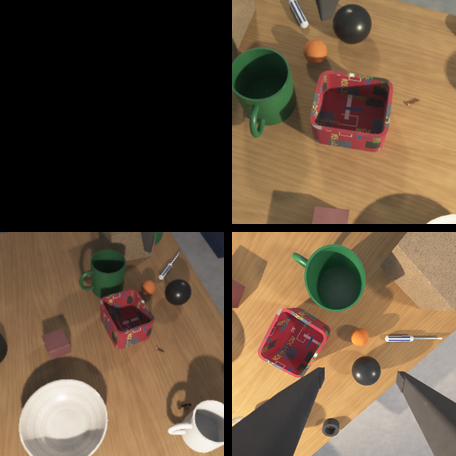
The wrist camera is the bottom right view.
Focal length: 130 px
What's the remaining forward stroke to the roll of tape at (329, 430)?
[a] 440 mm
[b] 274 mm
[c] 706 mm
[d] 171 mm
d
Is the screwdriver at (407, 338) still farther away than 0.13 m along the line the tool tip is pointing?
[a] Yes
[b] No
a
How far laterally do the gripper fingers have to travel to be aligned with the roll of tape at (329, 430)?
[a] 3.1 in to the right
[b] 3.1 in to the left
b
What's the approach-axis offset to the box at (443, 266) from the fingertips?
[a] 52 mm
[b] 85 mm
b
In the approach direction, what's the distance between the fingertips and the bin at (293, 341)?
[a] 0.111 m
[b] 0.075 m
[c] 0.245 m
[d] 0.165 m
d
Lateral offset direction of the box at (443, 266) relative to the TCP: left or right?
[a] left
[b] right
b
